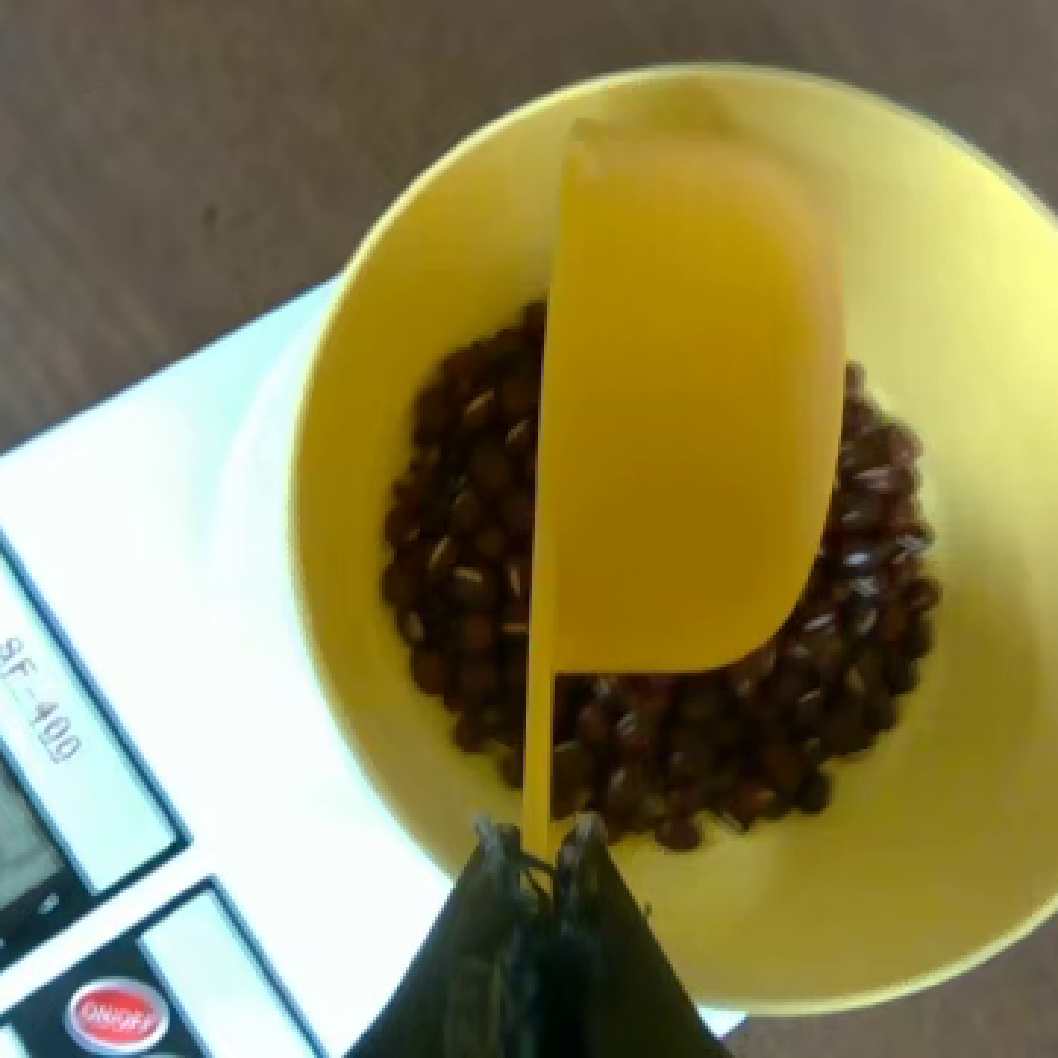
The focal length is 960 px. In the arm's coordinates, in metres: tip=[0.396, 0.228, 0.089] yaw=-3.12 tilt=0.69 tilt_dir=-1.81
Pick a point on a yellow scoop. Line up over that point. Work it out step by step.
Yellow scoop: at (695, 289)
Going straight down, the gripper lands at: (453, 815)
Offset right in the picture ≈ 0.015 m
Offset up in the picture ≈ 0.064 m
Picture right, in the arm's axes = (cos(yaw), sin(yaw)) = (cos(-3.12), sin(-3.12)) = (-1.000, -0.022)
Picture up, in the arm's axes = (-sin(yaw), cos(yaw)) = (0.022, -1.000)
Move = offset right · picture right + offset up · picture up = 0.015 · (-1.000, -0.022) + 0.064 · (0.022, -1.000) = (-0.014, -0.064) m
Goal = tip + move = (0.396, 0.228) + (-0.014, -0.064) = (0.382, 0.164) m
Length of the move = √((-0.014)² + (-0.064)²) = 0.066 m
Lined up already (within 0.02 m)? 0.066 ≥ 0.02, so no
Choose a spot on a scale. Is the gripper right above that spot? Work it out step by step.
Scale: at (69, 853)
Going straight down, the gripper lands at: (453, 815)
Offset right in the picture ≈ -0.065 m
Offset up in the picture ≈ -0.006 m
Picture right, in the arm's axes = (cos(yaw), sin(yaw)) = (cos(-3.12), sin(-3.12)) = (-1.000, -0.022)
Picture up, in the arm's axes = (-sin(yaw), cos(yaw)) = (0.022, -1.000)
Move = offset right · picture right + offset up · picture up = -0.065 · (-1.000, -0.022) + (-0.006) · (0.022, -1.000) = (0.065, 0.007) m
Goal = tip + move = (0.396, 0.228) + (0.065, 0.007) = (0.461, 0.235) m
Length of the move = √(0.065² + 0.007²) = 0.065 m
Lined up (within 0.02 m)? 0.065 ≥ 0.02, so no
